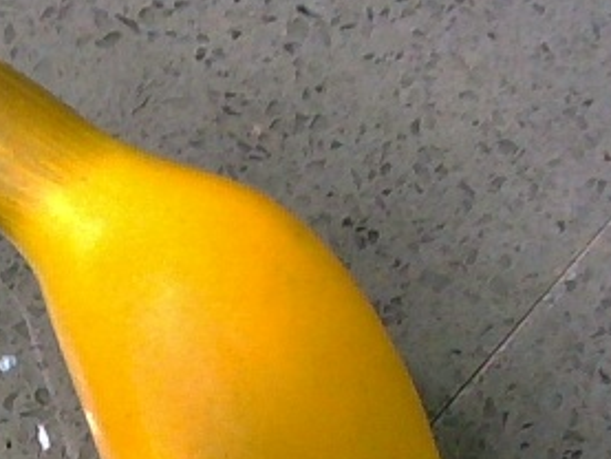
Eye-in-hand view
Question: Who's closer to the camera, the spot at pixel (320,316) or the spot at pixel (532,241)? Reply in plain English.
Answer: Comparing how far the spot at pixel (320,316) and the spot at pixel (532,241) are from the camera, the nearer is the spot at pixel (320,316).

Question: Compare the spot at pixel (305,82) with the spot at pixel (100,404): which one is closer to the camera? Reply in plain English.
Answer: For the spot at pixel (305,82) versus the spot at pixel (100,404), closer to the camera is the spot at pixel (100,404).

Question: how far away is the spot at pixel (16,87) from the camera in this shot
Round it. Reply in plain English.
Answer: Relative to the camera, the spot at pixel (16,87) sits at a depth of 10 centimeters.

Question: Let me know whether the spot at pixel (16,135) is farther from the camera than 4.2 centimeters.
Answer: Yes.

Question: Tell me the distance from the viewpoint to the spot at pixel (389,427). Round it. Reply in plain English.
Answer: In this image, the depth of the spot at pixel (389,427) is roughly 9 centimeters.

